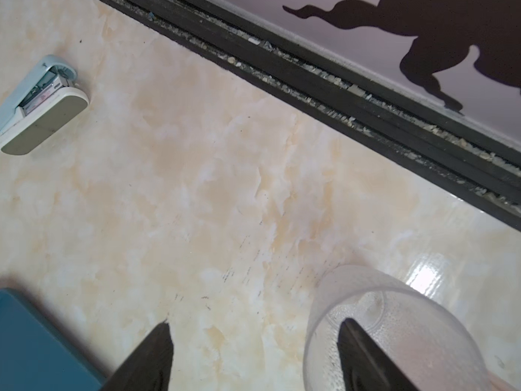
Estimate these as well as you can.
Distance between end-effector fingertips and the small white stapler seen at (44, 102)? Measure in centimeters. About 29.6 cm straight-line.
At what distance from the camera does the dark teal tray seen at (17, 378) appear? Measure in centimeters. Depth: 27.1 cm.
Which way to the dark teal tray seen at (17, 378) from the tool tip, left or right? Left, as far as I can tell.
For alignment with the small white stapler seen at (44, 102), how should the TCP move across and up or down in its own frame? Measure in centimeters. It's 21.4 cm left and 5.2 cm up.
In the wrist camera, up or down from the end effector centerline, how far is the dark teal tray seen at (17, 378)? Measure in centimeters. Shift 19.9 cm down to line up.
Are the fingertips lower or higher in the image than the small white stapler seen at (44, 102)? In the image, the fingertips appear lower than the small white stapler seen at (44, 102).
